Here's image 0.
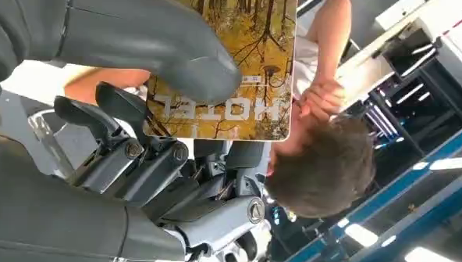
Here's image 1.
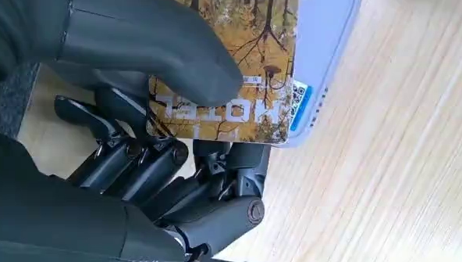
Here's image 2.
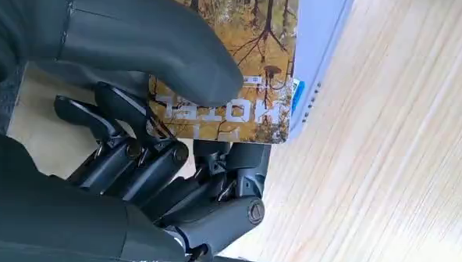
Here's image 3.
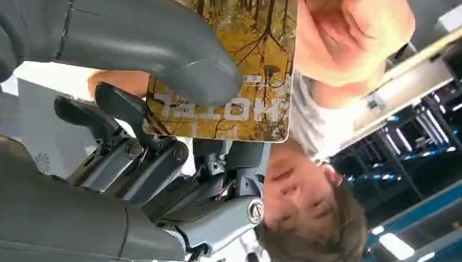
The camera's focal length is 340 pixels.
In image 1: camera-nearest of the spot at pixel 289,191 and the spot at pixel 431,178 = The spot at pixel 289,191
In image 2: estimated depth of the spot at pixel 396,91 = 0.2 meters
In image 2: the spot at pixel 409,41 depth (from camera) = 0.2 meters
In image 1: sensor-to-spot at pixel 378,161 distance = 0.2 meters
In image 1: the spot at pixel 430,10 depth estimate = 0.2 meters
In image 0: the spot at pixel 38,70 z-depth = 0.6 meters
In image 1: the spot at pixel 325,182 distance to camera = 0.2 meters
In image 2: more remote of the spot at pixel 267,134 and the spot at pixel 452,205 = The spot at pixel 452,205
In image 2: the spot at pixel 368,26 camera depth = 0.2 meters
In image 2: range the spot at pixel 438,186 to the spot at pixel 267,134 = 0.2 meters
